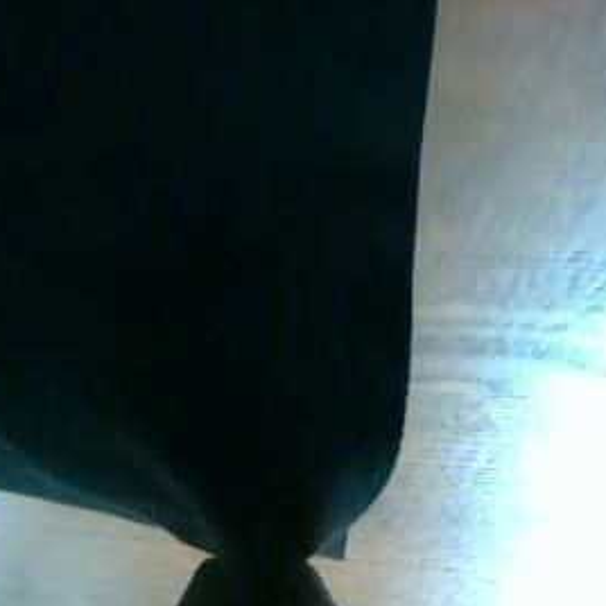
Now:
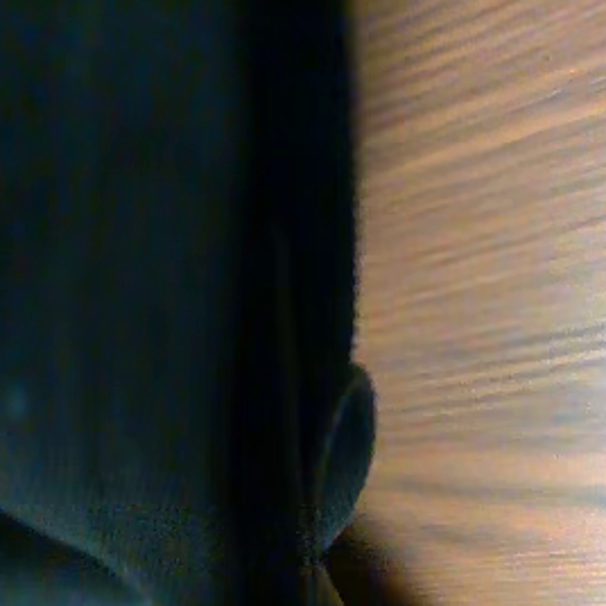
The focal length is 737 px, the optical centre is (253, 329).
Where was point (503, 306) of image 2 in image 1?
out of view
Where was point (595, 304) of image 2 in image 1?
out of view
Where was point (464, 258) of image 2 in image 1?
out of view
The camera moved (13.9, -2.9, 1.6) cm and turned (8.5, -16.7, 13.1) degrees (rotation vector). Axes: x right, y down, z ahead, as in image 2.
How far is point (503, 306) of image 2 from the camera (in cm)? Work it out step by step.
Same point in image 1: out of view, so can't triangulate
Depth by eye ~ 10.7 cm
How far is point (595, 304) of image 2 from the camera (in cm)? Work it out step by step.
Same point in image 1: out of view, so can't triangulate
Depth by eye ~ 10.3 cm
